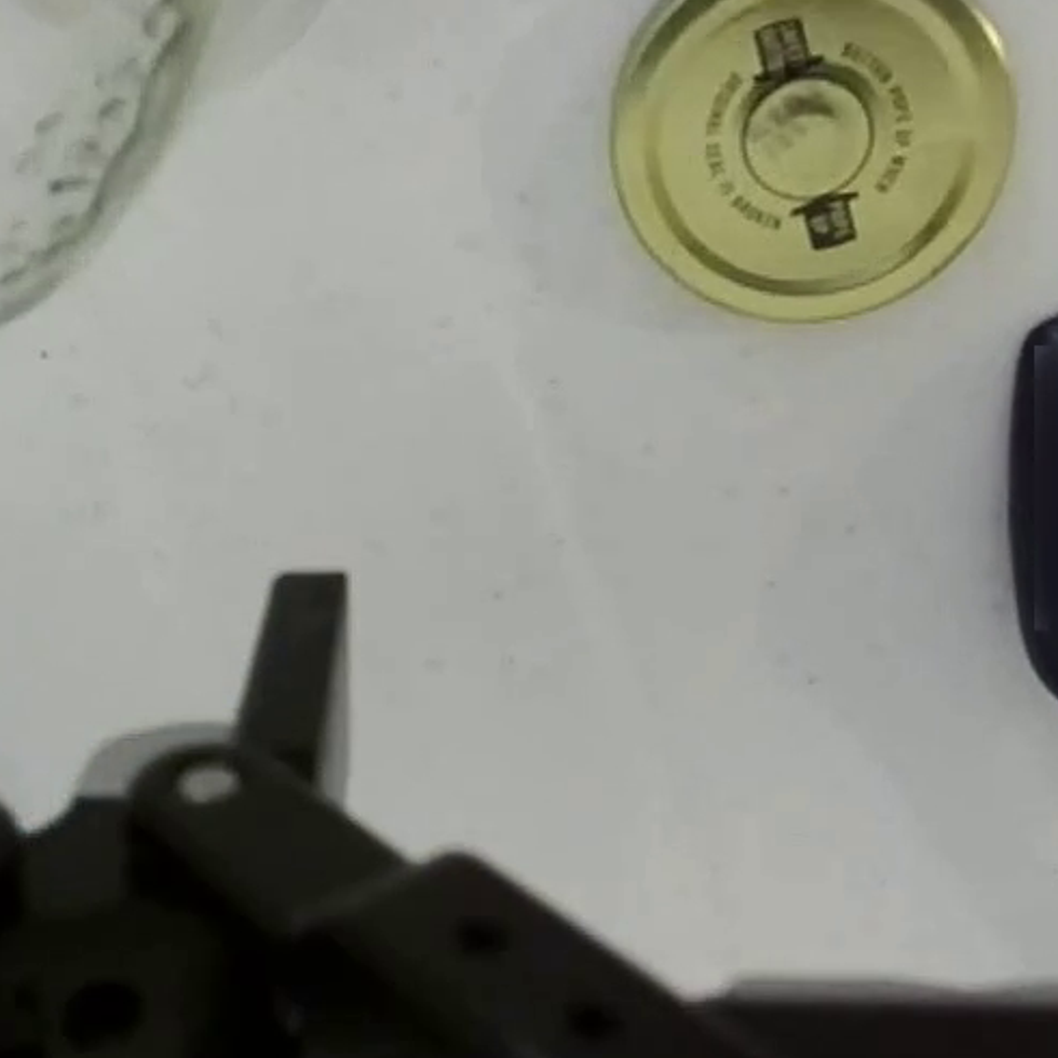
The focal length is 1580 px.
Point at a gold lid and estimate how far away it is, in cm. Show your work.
Position in the image: (810, 96)
Edge pixels: (616, 125), (1013, 125)
Size in the image = 1013 - 616 = 397 px
Real size ≈ 6.5 cm
Depth = focal length * real size / size in the image = 1580 * 6.5 / 397 = 25.9 cm
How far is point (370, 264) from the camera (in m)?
0.29
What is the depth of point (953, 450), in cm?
29.7
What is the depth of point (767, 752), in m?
0.33
